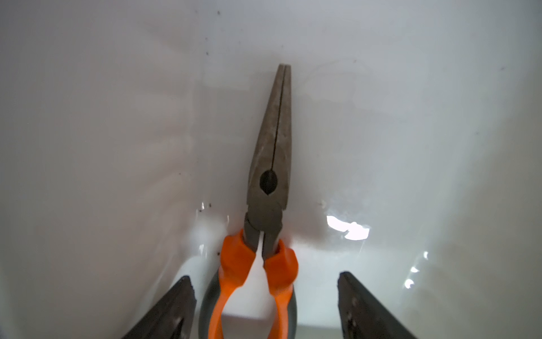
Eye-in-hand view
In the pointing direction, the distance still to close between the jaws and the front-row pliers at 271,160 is 0.4 inches.
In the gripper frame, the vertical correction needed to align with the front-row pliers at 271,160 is 2.2 inches up.
